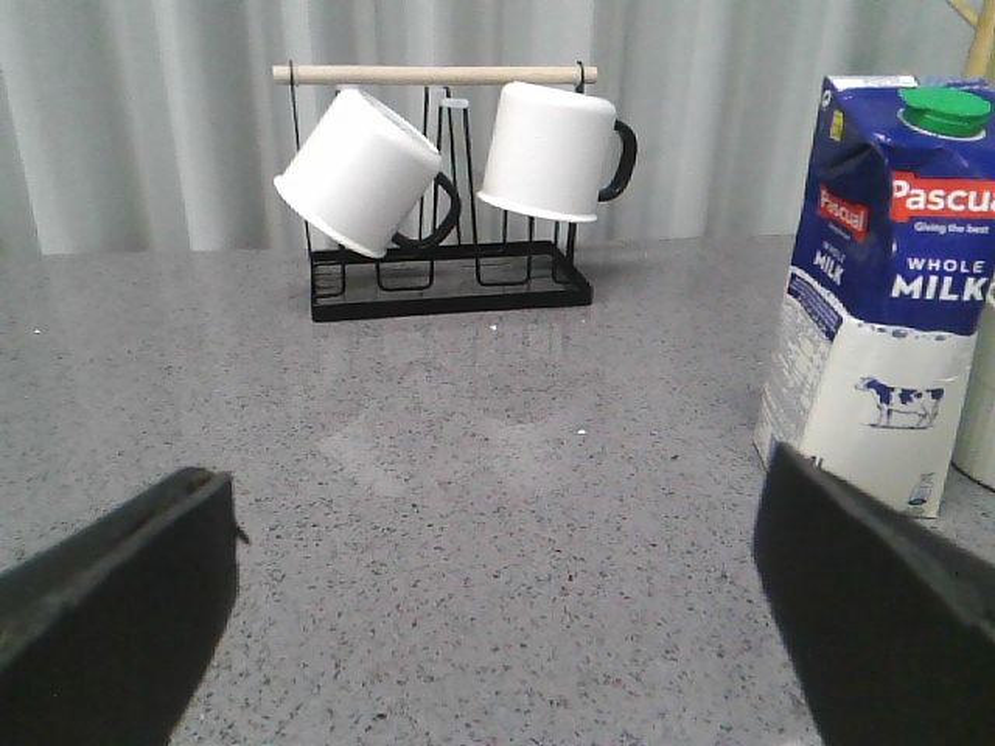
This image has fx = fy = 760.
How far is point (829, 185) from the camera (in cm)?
35.7
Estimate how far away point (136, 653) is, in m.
0.084
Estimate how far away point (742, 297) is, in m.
0.666
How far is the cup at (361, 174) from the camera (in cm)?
55.6
